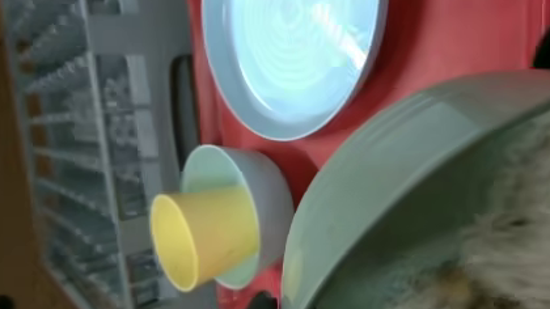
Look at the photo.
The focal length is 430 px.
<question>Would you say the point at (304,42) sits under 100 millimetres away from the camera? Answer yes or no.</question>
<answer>No</answer>
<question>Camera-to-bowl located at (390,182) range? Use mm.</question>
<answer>75 millimetres</answer>
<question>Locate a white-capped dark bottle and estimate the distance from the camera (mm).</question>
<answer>The camera can't see the white-capped dark bottle from here.</answer>
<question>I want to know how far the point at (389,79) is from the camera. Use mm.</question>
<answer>248 millimetres</answer>
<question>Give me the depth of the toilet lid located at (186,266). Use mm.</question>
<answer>I can't find the toilet lid in this picture.</answer>
